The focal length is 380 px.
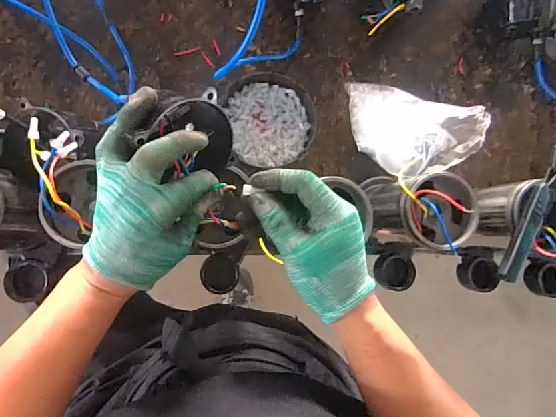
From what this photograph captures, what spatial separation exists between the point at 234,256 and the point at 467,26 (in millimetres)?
558

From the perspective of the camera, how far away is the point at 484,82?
66.4 cm

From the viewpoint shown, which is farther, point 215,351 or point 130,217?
point 215,351

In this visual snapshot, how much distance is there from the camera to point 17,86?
0.540 metres

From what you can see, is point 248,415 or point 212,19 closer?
point 248,415

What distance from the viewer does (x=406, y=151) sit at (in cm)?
54.0

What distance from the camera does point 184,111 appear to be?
0.378m

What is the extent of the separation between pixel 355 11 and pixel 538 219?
42.6 cm

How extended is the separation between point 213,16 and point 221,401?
54.6cm

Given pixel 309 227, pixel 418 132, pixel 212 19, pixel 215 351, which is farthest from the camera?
pixel 212 19

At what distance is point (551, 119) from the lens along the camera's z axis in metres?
0.687

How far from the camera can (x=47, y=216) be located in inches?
14.67

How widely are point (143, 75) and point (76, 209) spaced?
267 millimetres

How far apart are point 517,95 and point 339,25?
1.117ft

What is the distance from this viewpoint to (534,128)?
2.247 ft

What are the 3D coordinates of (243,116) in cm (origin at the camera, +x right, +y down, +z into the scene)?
(-5.4, -14.2, 57.8)

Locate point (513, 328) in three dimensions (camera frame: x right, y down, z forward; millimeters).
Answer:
(876, 445, 1473)

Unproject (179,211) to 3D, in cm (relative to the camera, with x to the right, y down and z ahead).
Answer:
(-8.3, 0.2, 31.8)

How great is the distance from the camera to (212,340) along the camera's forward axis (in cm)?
45.0

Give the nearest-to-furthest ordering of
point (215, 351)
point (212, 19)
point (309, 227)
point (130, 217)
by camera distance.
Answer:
point (130, 217), point (309, 227), point (215, 351), point (212, 19)

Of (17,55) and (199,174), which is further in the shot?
(17,55)

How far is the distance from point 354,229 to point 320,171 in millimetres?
298

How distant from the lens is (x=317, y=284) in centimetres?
32.2
